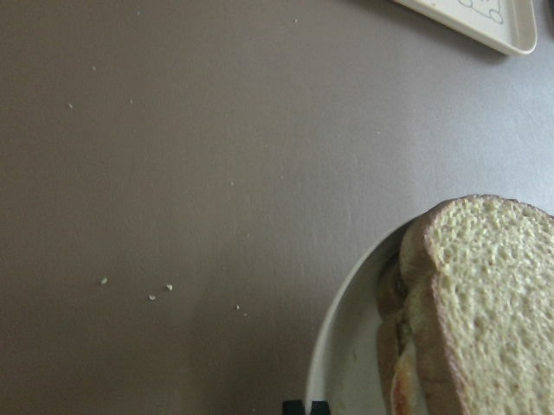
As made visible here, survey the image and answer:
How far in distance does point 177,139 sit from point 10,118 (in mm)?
71

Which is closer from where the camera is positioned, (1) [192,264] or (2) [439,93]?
(1) [192,264]

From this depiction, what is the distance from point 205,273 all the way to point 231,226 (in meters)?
0.027

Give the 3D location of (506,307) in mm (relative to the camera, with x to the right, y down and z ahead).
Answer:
(91, 39, 160)

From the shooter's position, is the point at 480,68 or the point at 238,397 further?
the point at 480,68

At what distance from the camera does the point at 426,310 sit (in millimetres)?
154

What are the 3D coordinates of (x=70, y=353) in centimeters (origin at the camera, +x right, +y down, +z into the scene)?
(-8.5, 5.9, 16.4)

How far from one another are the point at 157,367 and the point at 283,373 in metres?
0.063

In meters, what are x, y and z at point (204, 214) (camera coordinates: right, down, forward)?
(-0.036, 0.002, 0.201)

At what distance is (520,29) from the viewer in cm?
36.7

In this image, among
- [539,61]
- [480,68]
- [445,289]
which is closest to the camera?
[445,289]

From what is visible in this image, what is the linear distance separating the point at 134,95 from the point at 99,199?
0.180 ft

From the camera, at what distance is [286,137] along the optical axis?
0.763 feet

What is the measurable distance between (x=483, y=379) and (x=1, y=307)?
0.598ft

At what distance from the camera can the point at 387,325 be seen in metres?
0.177

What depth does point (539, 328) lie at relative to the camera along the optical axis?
0.523 ft

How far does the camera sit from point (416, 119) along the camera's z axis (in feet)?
0.939

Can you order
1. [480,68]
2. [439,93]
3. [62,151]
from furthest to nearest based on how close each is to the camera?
[480,68]
[439,93]
[62,151]

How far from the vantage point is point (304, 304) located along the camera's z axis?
216 millimetres

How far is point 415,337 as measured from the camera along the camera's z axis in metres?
0.155

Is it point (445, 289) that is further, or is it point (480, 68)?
point (480, 68)

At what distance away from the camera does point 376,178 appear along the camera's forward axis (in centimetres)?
25.8

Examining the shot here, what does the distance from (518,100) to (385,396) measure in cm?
30.4
